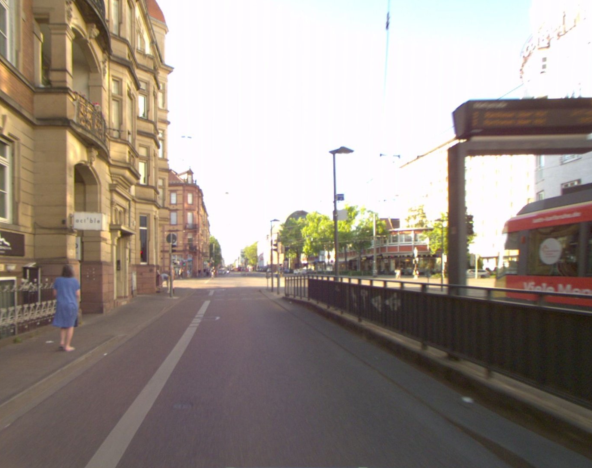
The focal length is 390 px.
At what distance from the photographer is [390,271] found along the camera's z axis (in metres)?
75.6

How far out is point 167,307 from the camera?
51.9 ft

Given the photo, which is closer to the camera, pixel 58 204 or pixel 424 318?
pixel 424 318

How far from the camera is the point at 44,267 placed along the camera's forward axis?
9.52 m

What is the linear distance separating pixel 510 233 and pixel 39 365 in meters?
12.7

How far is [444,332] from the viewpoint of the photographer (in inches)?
207

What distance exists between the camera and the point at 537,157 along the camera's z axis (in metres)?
5.39

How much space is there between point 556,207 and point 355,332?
21.8 ft

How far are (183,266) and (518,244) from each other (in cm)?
6067

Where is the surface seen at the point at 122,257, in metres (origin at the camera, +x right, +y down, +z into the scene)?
(-7.53, 0.97, 15.70)

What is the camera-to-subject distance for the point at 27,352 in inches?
262

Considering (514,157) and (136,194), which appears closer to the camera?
(514,157)

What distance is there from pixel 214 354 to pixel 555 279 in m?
8.82

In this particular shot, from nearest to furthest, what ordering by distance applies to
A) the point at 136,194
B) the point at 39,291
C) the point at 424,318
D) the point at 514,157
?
the point at 514,157, the point at 424,318, the point at 39,291, the point at 136,194

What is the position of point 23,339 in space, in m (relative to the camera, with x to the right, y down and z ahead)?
(-6.91, 2.62, 8.66)

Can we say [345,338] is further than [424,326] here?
Yes

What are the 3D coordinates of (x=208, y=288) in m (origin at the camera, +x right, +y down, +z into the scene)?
(-7.36, 4.38, 30.69)

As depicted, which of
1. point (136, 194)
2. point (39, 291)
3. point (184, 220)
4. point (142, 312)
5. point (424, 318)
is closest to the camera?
point (424, 318)

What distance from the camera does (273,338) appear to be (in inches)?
354

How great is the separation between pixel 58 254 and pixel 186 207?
5998 centimetres

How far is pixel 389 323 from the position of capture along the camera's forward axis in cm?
695

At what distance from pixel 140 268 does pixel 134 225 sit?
2.50 m

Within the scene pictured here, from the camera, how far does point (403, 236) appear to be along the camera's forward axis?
71978 mm
